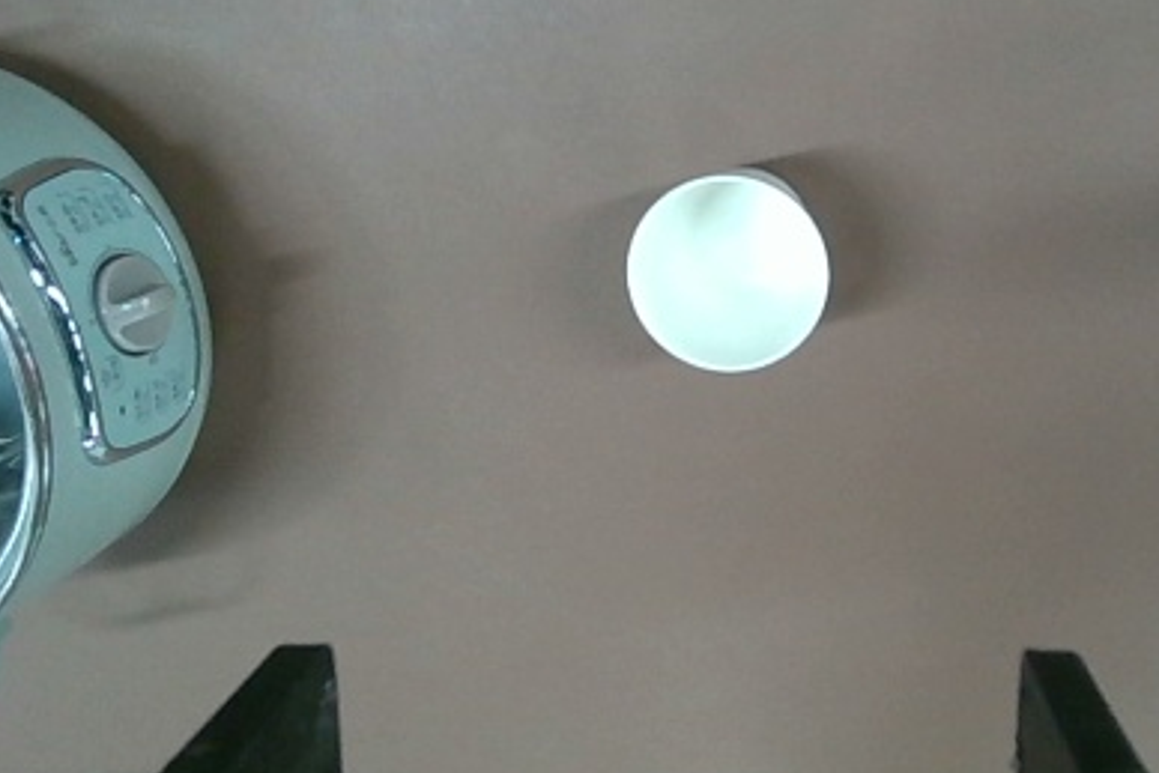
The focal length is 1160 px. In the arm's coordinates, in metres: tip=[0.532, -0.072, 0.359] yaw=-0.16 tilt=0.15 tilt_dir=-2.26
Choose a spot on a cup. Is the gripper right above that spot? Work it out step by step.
Cup: pixel (730, 249)
Going straight down, the gripper lands at: (785, 248)
Offset right in the image: about -0.025 m
Offset up in the image: about -0.003 m
Image right, in the arm's axes = (cos(yaw), sin(yaw)) = (cos(-0.16), sin(-0.16)) = (0.987, -0.159)
Image up, in the arm's axes = (-sin(yaw), cos(yaw)) = (0.159, 0.987)
Move = offset right * image right + offset up * image up = -0.025 * (0.987, -0.159) + (-0.003) * (0.159, 0.987) = (-0.025, 0.001) m
Target = tip + move = (0.532, -0.072) + (-0.025, 0.001) = (0.507, -0.071) m
Distance to move = sqrt((-0.025)^2 + 0.001^2) = 0.025 m
Lined up (within 0.02 m)? 0.025 >= 0.02, so no
